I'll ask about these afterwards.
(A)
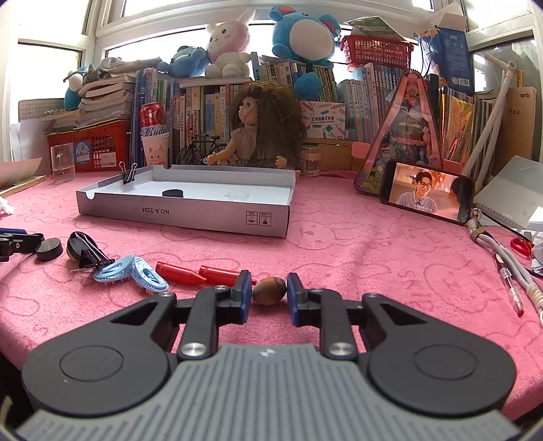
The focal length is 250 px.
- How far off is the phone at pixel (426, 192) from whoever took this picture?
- The distance from the camera to the phone at pixel (426, 192) is 364 millimeters.
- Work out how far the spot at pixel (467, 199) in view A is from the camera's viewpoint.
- Looking through the camera, the spot at pixel (467, 199) in view A is about 316 millimeters away.
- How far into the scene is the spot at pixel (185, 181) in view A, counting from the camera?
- Looking through the camera, the spot at pixel (185, 181) in view A is about 489 millimeters away.
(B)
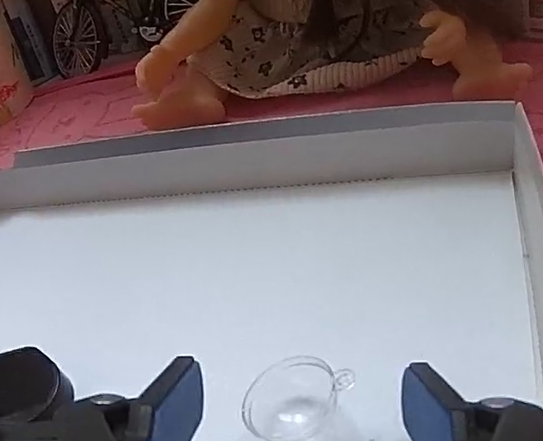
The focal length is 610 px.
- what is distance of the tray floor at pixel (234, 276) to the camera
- The depth of the tray floor at pixel (234, 276) is 245 millimeters.
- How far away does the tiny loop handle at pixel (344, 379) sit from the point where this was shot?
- The depth of the tiny loop handle at pixel (344, 379) is 195 millimeters.
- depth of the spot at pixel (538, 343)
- The spot at pixel (538, 343) appears at a camera distance of 182 millimeters.
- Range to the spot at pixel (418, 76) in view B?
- Relative to the camera, the spot at pixel (418, 76) in view B sits at a depth of 326 millimeters.
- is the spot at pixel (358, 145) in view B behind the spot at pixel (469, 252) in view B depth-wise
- yes
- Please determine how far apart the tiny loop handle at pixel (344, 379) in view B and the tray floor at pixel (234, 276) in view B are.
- Measured point to point, the tiny loop handle at pixel (344, 379) in view B and the tray floor at pixel (234, 276) in view B are 69 millimeters apart.
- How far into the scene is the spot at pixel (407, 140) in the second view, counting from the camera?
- The picture puts the spot at pixel (407, 140) in the second view at a depth of 254 millimeters.
